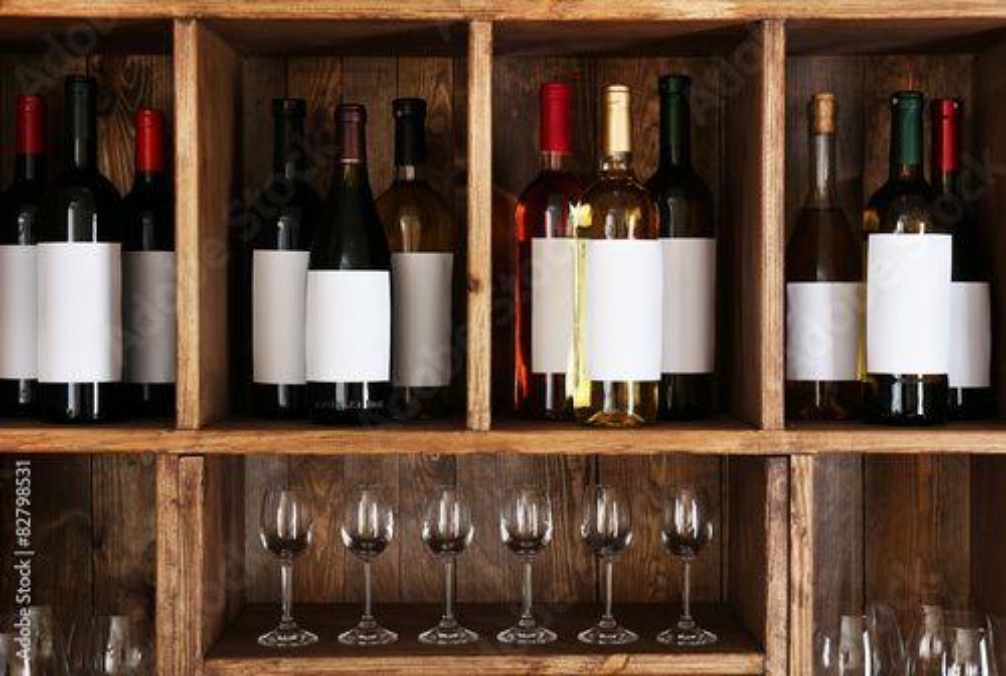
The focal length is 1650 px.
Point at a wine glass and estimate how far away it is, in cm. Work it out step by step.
Position in the image: (286, 546)
Edge pixels: (284, 489), (288, 646)
Size in the image = √((288 − 284)² + (646 − 489)²) = 157 px
Real size ≈ 14.8 cm
Depth = focal length × real size / size in the image = 1650 × 14.8 / 157 = 155.5 cm
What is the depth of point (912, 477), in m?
1.711
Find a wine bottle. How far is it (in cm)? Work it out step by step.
Position in the image: (79, 276)
Edge pixels: (79, 421), (83, 75)
Size in the image = √((83 − 79)² + (421 − 75)²) = 346 px
Real size ≈ 31.9 cm
Depth = focal length × real size / size in the image = 1650 × 31.9 / 346 = 152.1 cm
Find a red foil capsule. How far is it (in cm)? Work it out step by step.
Position in the image: (946, 133)
Edge pixels: (946, 99), (946, 170)
Size in the image = 170 − 99 = 71 px
Real size ≈ 6.8 cm
Depth = focal length × real size / size in the image = 1650 × 6.8 / 71 = 158.0 cm
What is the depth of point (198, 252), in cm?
149.2
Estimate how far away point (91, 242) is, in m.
1.535
